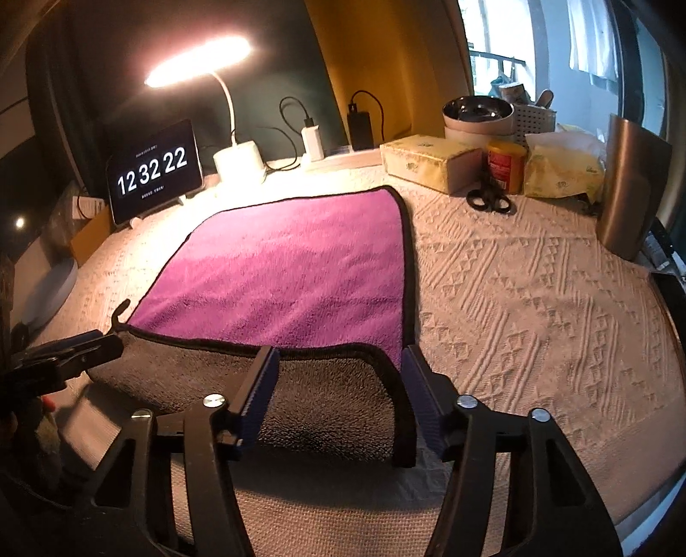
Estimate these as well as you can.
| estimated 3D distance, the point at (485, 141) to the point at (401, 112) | 189 mm. |
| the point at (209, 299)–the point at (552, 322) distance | 294 mm. |
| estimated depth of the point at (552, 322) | 150 mm. |
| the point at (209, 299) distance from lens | 229 mm. |
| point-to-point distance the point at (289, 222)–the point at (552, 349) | 297 mm. |
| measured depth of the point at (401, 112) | 412 mm. |
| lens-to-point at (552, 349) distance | 136 mm. |
